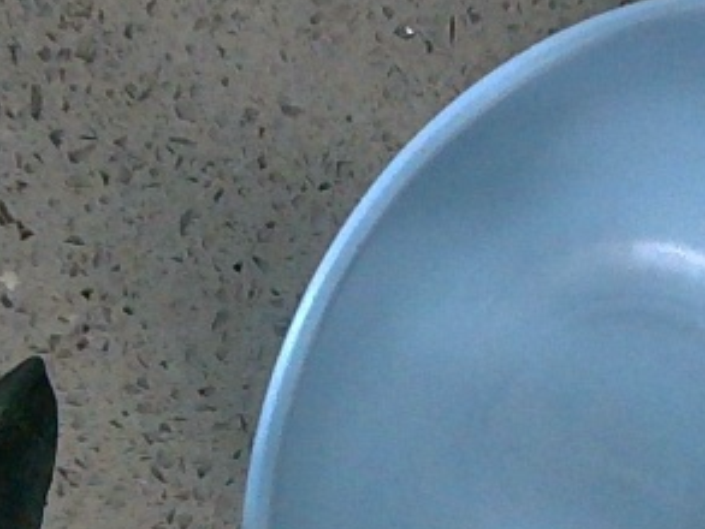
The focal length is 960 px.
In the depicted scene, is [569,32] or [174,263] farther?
[174,263]

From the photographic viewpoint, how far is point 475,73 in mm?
168

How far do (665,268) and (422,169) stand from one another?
0.241 feet

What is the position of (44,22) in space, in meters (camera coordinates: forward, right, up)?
(0.150, -0.049, 0.038)

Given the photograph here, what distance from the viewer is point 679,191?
149 mm

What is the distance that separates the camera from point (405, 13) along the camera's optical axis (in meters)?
0.17

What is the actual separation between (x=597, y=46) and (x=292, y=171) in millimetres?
70

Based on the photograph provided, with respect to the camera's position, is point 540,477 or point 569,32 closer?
point 569,32

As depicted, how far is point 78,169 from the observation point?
152 millimetres

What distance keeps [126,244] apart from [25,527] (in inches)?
2.62

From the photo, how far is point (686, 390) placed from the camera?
6.36 inches

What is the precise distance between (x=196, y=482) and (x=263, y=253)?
0.04m

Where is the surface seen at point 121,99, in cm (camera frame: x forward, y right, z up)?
(15.4, -3.7, 2.7)

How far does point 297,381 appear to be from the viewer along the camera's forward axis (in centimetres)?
10.2

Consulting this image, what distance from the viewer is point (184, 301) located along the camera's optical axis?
15.6 cm

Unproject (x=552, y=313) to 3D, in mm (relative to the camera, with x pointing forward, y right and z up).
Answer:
(155, 32, -8)

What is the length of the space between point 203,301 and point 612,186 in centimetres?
6.7

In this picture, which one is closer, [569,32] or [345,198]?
[569,32]

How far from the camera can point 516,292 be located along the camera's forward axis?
0.498ft

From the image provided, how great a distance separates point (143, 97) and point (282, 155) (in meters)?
0.03

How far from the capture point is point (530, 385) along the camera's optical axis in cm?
15.5
